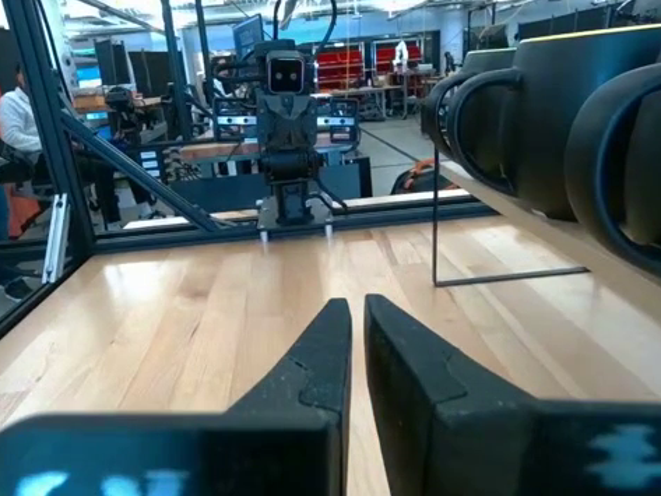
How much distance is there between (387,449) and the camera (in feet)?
0.277

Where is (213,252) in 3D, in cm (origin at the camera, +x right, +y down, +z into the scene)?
(-18.8, 0.7, 71.9)

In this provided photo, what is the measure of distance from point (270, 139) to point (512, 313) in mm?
346

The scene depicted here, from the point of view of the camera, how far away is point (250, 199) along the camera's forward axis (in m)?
2.057

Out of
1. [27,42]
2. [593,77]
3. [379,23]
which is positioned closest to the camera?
[593,77]

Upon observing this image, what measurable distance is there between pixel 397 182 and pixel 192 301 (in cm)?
204.8

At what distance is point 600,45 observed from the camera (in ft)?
0.805

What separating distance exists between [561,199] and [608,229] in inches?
4.71

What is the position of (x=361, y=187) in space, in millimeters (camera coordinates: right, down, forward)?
(148, -297, 2264)

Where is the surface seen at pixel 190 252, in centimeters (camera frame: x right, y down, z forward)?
(-22.7, 0.7, 72.6)

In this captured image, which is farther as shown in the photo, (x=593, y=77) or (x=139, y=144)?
(x=139, y=144)

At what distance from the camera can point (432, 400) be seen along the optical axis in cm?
6.3

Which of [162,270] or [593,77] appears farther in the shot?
[162,270]

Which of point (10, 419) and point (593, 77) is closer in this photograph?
point (593, 77)

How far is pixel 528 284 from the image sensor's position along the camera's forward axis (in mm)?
541

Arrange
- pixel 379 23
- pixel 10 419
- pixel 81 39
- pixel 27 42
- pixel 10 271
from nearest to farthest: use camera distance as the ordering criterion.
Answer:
1. pixel 10 419
2. pixel 27 42
3. pixel 10 271
4. pixel 81 39
5. pixel 379 23

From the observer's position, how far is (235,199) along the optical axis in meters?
2.039

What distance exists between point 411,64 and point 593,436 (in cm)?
536.3

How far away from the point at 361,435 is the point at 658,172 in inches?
9.90

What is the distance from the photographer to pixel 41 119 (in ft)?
2.188

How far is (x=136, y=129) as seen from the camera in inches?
85.01

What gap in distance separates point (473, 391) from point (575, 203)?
0.448 feet

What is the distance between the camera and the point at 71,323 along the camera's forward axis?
52.4 centimetres
